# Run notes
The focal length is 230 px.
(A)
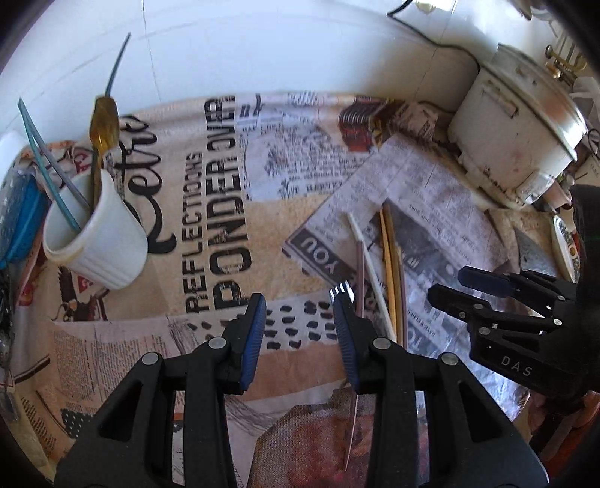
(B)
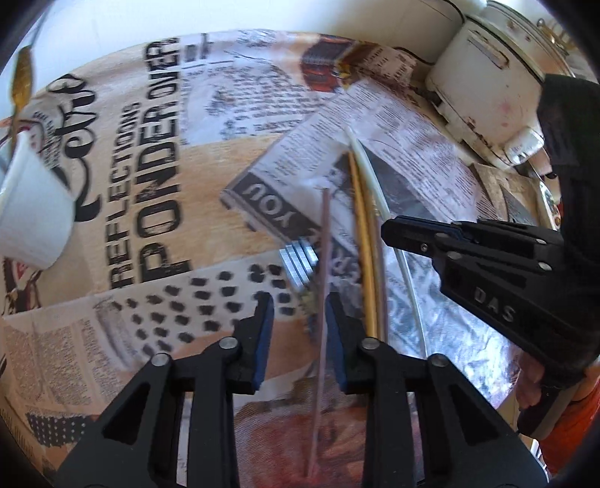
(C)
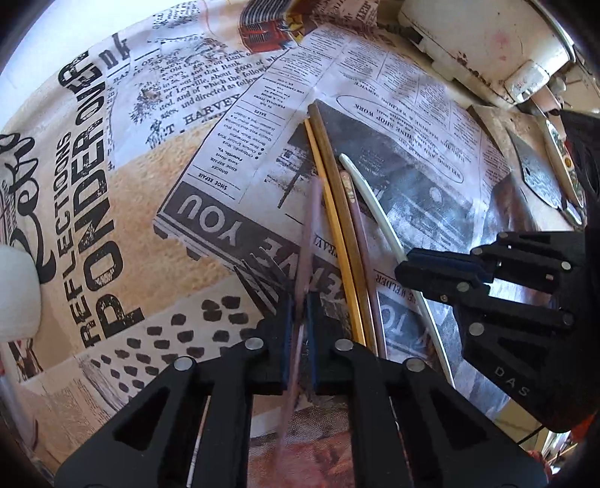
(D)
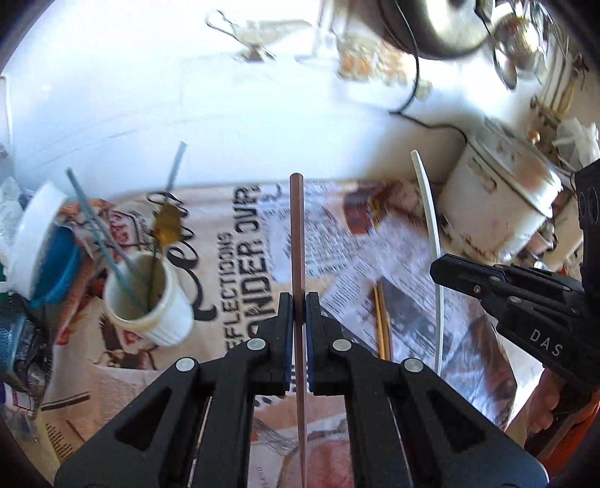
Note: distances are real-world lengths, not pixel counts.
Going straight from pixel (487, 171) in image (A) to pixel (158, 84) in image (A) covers 20.8in.
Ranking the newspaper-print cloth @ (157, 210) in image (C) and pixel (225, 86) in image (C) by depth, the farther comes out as pixel (225, 86) in image (C).
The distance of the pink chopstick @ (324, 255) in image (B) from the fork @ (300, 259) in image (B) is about 0.7in.
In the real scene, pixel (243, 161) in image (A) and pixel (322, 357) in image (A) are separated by 9.6in, point to point.
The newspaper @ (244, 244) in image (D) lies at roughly 14.1in from the camera.
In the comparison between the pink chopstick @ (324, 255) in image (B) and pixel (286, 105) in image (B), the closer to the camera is the pink chopstick @ (324, 255) in image (B).
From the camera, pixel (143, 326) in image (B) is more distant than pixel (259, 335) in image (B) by 1.5in.
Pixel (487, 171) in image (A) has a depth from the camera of 11.2in.
